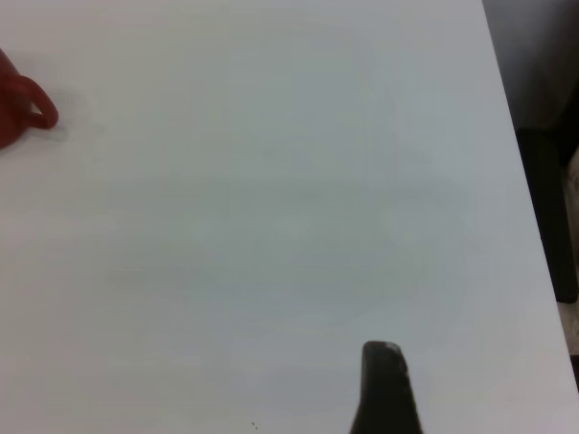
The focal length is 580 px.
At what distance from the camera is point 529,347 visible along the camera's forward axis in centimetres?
47.9

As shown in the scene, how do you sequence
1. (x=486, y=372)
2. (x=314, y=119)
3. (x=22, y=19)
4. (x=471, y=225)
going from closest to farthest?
(x=486, y=372)
(x=471, y=225)
(x=314, y=119)
(x=22, y=19)

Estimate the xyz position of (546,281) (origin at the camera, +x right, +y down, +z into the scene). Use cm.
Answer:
(22.2, 5.6, 50.9)

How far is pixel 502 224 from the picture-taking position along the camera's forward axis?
1.751 ft

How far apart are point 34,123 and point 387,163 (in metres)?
0.345

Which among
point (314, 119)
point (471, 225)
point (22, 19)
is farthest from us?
point (22, 19)

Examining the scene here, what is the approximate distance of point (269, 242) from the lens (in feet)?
1.718

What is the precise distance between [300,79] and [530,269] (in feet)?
0.964

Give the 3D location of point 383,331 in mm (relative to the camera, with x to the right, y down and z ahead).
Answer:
(78, 96, 484)

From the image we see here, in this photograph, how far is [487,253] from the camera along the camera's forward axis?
520mm

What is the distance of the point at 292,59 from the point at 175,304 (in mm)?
296

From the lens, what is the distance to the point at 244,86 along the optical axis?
61.2 cm

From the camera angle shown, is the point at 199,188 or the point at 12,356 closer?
the point at 12,356

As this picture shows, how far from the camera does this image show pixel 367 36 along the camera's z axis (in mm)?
646

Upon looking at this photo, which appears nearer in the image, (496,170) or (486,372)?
(486,372)

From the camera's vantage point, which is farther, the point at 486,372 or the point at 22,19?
the point at 22,19

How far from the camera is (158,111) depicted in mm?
595

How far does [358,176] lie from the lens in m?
0.558

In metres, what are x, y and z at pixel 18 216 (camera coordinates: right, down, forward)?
(-0.247, -0.001, 0.535)

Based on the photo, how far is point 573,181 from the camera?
0.863 meters

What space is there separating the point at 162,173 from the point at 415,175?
0.242 m

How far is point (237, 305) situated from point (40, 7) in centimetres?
42.7

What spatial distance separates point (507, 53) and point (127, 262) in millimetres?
857
